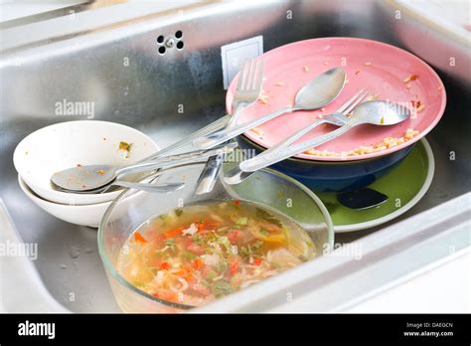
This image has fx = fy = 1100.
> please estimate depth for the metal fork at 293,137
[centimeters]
103.4cm.
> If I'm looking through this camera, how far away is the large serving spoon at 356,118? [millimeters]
1065mm.
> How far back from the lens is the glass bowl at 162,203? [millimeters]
993mm.
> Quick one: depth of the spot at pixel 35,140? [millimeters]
1059mm.
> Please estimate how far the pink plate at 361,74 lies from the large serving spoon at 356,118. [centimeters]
10.3cm.
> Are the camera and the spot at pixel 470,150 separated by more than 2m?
No.
